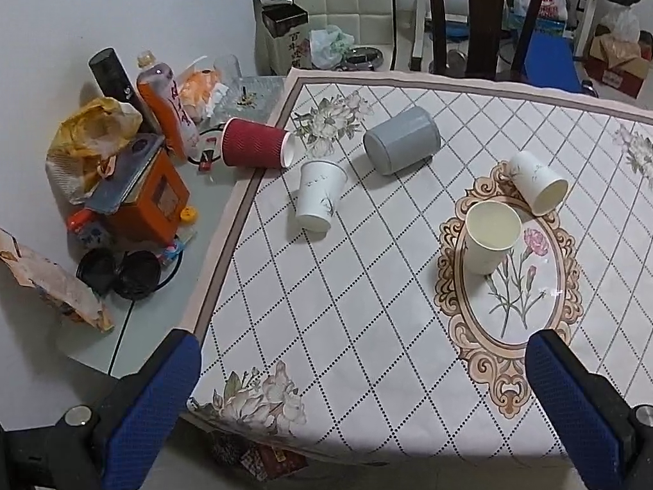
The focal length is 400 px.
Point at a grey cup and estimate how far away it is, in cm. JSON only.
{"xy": [401, 148], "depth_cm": 59.6}
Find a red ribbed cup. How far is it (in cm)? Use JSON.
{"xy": [255, 151], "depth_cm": 62.6}
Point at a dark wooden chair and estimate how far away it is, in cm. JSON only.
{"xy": [485, 2], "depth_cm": 116.7}
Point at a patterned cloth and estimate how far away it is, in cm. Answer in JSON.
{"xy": [358, 327], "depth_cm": 49.8}
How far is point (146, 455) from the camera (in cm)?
7.1
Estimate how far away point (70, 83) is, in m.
0.51
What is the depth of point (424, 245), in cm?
56.4
